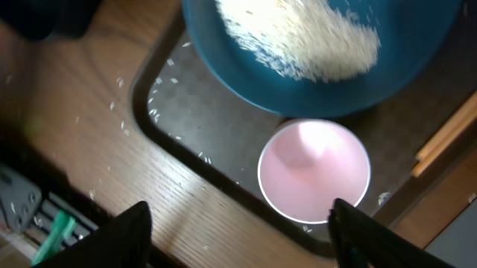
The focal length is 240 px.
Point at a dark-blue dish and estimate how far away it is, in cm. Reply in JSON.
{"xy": [425, 37], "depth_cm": 18.3}
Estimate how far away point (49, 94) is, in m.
0.270
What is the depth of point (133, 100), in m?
0.249
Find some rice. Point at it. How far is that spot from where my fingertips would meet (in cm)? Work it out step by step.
Where the fingertips would meet: at (235, 221), depth ≈ 9.5 cm
Rice: at (305, 37), depth ≈ 22.4 cm
Ahead = object depth − fingertip depth = 22.4 − 9.5 = 12.9 cm
Right of the fingertips ≈ 6.5 cm
Down from the fingertips ≈ -12.4 cm
Total distance = √(ahead² + right² + down²) = √(12.9² + 6.5² + (-12.4)²) = 19.0 cm
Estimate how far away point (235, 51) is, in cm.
23.3
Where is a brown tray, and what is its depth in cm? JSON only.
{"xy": [216, 127], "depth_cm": 25.4}
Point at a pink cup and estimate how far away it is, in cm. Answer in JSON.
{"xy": [314, 171], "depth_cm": 24.6}
